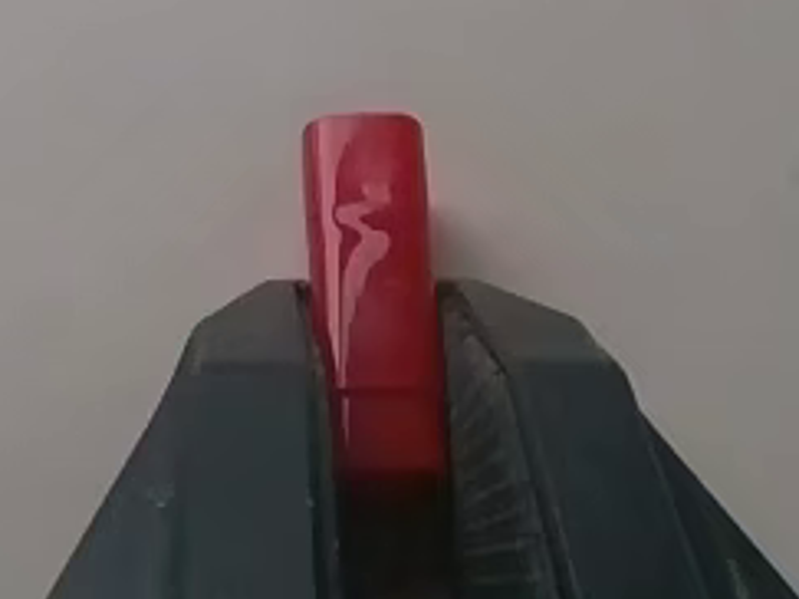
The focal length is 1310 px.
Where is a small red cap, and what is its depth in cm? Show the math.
Pixel: (369, 274)
Edges: (358, 113), (389, 484)
Apparent size = sqrt((389 - 358)**2 + (484 - 113)**2) = 372 px
Actual size ~ 2.9 cm
Depth = focal length * actual size / apparent size = 1310 * 2.9 / 372 = 10.2 cm
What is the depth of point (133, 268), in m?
0.114
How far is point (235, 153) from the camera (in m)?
0.120
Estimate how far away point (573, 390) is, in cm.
7.7
